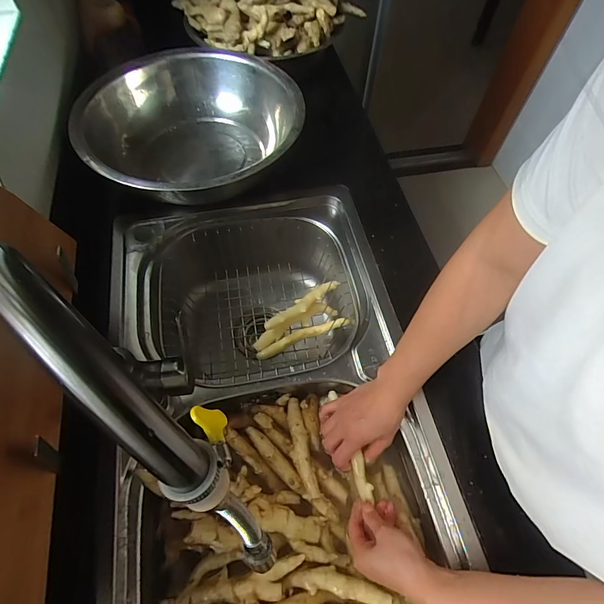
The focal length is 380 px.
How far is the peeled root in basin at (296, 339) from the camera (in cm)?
64.6
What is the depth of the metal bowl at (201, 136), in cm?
69.4
